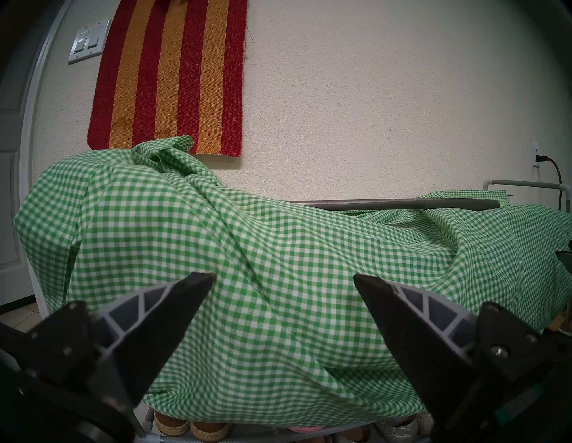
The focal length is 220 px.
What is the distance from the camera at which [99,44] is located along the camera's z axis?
378mm

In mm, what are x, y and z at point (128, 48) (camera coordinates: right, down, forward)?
(-361, -398, 397)

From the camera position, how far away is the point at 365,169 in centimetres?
53.2

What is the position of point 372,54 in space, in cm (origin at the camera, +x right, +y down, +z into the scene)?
(22.5, -42.6, 49.5)

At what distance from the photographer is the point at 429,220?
0.29 m

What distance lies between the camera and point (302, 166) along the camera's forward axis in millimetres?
509

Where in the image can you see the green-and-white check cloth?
(248, 278)

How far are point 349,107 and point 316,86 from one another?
0.09 m

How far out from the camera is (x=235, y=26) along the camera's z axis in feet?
1.43

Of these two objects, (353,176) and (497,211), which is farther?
(353,176)

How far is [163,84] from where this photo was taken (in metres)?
0.43

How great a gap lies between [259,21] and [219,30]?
0.10m

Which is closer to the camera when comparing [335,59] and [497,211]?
[497,211]

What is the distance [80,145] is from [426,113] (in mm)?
856

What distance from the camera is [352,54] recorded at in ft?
1.60

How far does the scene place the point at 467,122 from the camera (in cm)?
55.0

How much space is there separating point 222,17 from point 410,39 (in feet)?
1.67
